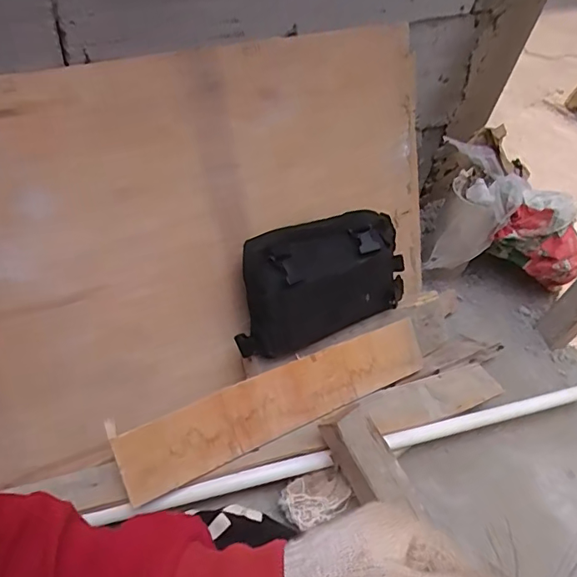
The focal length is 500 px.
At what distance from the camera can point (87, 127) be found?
1.755 feet

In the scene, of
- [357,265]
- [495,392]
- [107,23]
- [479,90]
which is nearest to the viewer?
[107,23]

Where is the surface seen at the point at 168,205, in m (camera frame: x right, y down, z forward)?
(-0.145, -0.100, 0.600)

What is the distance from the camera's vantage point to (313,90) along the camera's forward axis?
2.075 ft

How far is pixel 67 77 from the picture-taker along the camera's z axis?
1.699ft

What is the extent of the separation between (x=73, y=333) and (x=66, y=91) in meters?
0.271

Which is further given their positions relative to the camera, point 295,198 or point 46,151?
point 295,198

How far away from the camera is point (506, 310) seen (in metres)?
0.932

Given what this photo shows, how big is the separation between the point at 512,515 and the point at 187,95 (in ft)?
2.325

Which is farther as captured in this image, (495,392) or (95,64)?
(495,392)

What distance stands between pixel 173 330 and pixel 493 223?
548 millimetres

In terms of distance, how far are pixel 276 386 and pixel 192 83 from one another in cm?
39.5

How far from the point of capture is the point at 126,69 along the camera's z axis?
1.767 ft

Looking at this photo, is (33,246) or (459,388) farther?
(459,388)

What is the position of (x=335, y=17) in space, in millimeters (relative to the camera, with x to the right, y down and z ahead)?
(60, -342, 632)

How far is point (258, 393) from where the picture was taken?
668 millimetres

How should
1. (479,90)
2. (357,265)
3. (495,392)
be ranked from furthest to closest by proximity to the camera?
1. (479,90)
2. (495,392)
3. (357,265)

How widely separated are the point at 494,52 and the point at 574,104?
78.1 centimetres

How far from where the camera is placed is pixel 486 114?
1005 millimetres

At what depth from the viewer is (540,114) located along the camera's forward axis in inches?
57.66

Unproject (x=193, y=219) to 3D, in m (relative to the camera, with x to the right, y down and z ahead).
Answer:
(-0.120, -0.086, 0.628)

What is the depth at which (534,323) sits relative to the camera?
36.26 inches

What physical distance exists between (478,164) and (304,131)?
354 mm
